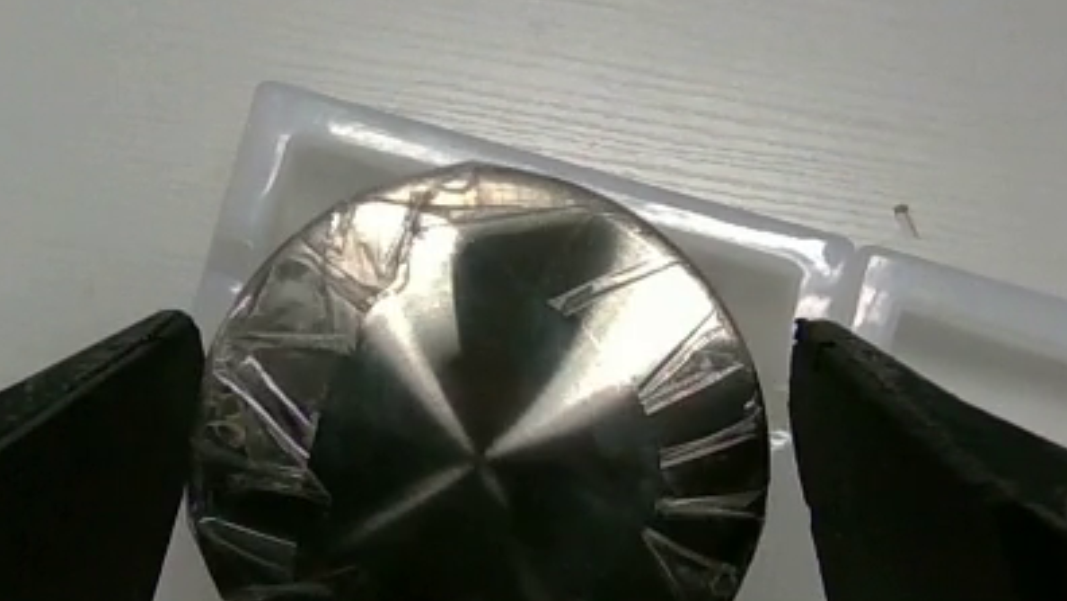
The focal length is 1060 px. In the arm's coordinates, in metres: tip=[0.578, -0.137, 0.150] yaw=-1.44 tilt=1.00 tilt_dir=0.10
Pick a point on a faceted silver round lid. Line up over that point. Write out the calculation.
Faceted silver round lid: pixel (483, 454)
Going straight down, the gripper lands at: (491, 339)
Gap right in the image ≈ -0.001 m
Gap up in the image ≈ -0.013 m
Image right, in the arm's axes = (cos(yaw), sin(yaw)) = (cos(-1.44), sin(-1.44)) = (0.130, -0.991)
Image up, in the arm's axes = (-sin(yaw), cos(yaw)) = (0.991, 0.130)
Move = gap right · image right + gap up · image up = -0.001 · (0.130, -0.991) + (-0.013) · (0.991, 0.130) = (-0.013, -0.001) m
Target = tip + move = (0.578, -0.137) + (-0.013, -0.001) = (0.565, -0.138) m
Length of the move = √((-0.013)² + (-0.001)²) = 0.013 m
Lined up already (within 0.02 m)? 0.013 < 0.02, so yes
